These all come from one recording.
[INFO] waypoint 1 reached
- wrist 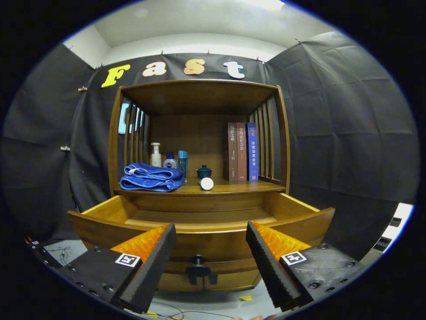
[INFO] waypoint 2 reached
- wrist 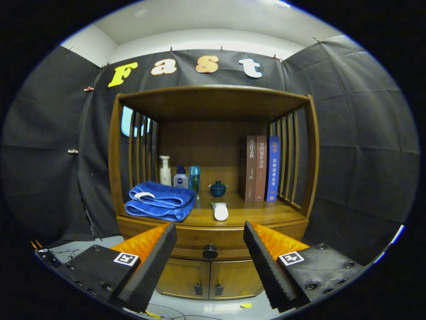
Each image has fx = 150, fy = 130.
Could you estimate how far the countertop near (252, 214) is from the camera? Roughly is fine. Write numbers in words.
thirty-eight centimetres
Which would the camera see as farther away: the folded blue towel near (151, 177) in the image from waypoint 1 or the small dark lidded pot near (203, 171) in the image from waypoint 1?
the small dark lidded pot
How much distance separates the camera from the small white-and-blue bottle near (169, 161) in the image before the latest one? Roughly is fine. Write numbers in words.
sixty centimetres
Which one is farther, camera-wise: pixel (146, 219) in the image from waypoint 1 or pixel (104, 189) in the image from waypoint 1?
pixel (104, 189) in the image from waypoint 1
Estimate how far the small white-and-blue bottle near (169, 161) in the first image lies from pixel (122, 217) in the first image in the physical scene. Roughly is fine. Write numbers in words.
thirty-four centimetres
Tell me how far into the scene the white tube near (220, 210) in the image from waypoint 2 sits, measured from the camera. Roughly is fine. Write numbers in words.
thirty-five centimetres
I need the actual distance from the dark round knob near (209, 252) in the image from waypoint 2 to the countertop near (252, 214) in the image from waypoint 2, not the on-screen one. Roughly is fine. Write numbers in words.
seventeen centimetres
